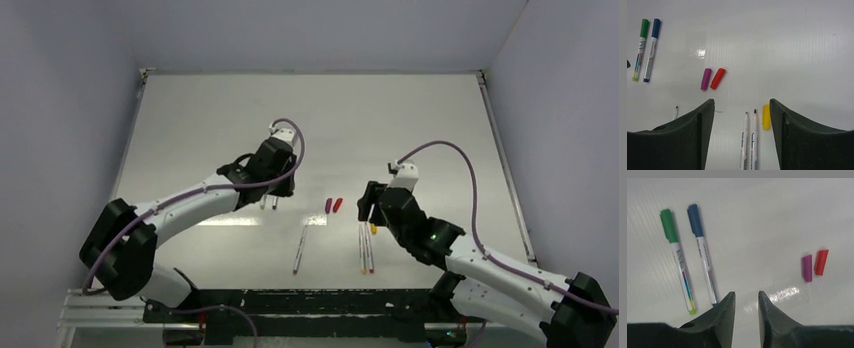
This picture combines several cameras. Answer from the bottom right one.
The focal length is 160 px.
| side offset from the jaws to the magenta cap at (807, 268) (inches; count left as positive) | -3.4 |
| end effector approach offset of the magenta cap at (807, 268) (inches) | 3.0 |
